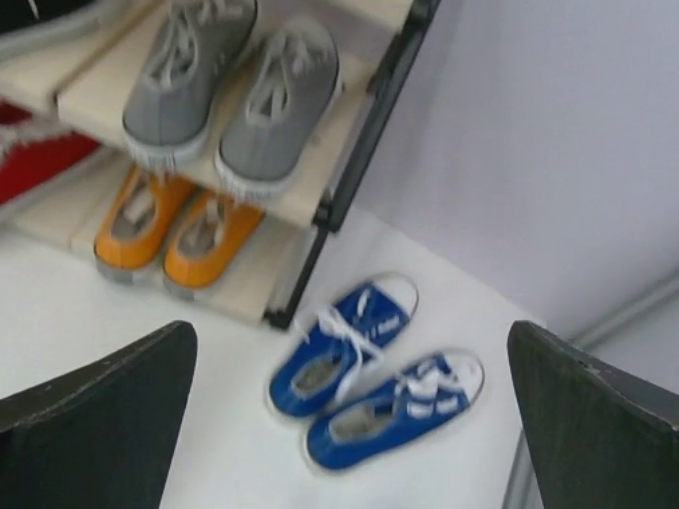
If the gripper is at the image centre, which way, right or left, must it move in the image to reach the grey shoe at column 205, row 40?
left
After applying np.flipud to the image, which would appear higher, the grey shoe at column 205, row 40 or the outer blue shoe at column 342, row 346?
the outer blue shoe
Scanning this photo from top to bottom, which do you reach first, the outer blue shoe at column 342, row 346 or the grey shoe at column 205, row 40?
the grey shoe
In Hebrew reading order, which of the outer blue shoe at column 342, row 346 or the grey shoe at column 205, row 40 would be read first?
the outer blue shoe
